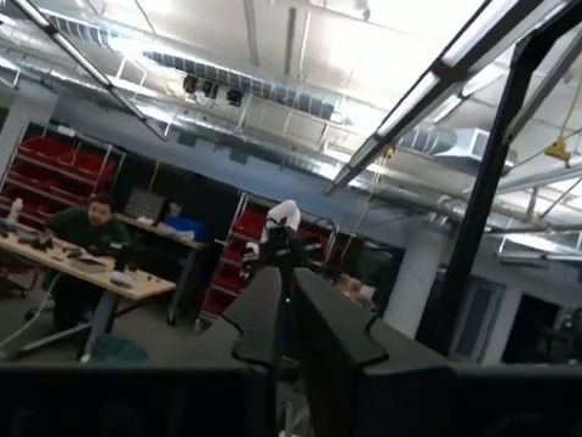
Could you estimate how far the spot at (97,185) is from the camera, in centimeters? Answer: 435.2 centimeters
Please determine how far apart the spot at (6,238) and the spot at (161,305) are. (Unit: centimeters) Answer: 236.7 centimeters
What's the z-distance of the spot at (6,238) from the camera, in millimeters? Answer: 2162 millimeters
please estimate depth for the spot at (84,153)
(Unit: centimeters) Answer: 441.9 centimeters
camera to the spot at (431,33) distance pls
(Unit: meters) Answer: 2.773 meters
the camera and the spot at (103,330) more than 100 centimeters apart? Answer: Yes
